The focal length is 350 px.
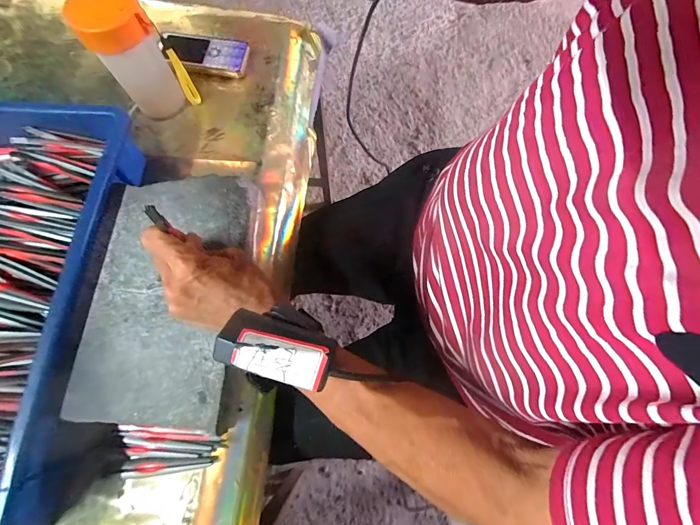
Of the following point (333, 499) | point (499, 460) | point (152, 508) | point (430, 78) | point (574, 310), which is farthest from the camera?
point (430, 78)

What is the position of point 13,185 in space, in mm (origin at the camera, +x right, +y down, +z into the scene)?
(-343, -78, 358)

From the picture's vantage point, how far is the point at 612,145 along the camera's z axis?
0.553 feet

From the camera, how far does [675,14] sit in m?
0.144

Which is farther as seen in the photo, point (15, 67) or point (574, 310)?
point (15, 67)

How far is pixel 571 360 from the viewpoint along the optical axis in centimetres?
19.4

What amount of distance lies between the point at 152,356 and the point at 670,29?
0.393 meters

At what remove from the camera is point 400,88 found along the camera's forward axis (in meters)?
1.155

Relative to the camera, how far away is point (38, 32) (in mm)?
508

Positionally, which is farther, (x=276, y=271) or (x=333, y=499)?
(x=333, y=499)

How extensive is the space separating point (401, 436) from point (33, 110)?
1.609 feet

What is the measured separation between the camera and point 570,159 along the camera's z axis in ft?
0.633

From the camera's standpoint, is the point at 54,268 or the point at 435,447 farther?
the point at 54,268

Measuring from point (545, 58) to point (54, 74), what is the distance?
1.366 meters

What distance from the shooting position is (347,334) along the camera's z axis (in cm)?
89.6

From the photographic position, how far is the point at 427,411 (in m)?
0.228

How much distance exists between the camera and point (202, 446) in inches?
13.12

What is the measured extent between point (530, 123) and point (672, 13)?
0.076m

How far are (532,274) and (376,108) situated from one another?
1.066 m

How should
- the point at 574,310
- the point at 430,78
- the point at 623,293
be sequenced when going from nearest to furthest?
the point at 623,293
the point at 574,310
the point at 430,78

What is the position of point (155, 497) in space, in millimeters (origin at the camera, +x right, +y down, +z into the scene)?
(-178, 215, 321)

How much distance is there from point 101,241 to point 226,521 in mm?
294

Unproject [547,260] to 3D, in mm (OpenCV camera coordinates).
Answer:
(114, -1, 202)
